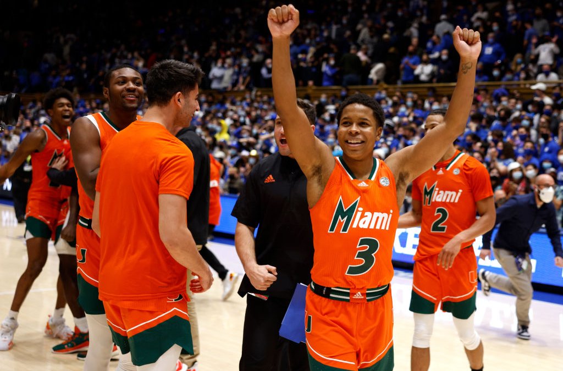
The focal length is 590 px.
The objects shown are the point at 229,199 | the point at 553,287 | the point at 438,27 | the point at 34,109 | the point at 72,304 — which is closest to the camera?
the point at 72,304

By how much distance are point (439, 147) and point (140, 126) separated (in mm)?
1454

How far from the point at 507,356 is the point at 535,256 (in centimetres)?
285

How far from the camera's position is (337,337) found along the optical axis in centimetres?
270

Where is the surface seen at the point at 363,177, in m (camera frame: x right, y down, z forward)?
(0.40, -0.04, 2.85)

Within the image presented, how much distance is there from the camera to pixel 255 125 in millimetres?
15930

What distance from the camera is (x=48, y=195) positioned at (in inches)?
213

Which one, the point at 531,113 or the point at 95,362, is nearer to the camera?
the point at 95,362

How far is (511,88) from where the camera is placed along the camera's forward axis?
44.8 ft

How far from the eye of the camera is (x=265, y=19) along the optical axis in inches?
861

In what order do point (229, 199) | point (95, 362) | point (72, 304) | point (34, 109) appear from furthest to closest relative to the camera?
point (34, 109) > point (229, 199) > point (72, 304) > point (95, 362)

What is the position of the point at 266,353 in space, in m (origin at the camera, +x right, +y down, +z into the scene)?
(-0.08, 0.96, 3.37)

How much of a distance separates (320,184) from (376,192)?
0.88ft

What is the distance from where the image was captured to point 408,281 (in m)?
8.36

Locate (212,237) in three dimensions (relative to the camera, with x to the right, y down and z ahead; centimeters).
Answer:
(-134, 102, 1140)

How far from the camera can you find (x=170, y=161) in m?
2.66

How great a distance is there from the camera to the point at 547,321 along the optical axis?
6625 mm

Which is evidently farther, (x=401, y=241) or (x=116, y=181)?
(x=401, y=241)

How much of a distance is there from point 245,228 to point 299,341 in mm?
742

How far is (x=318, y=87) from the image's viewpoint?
1723 centimetres

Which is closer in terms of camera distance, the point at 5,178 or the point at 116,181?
the point at 116,181

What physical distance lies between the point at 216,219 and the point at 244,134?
7.16 m

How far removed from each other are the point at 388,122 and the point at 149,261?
10916mm
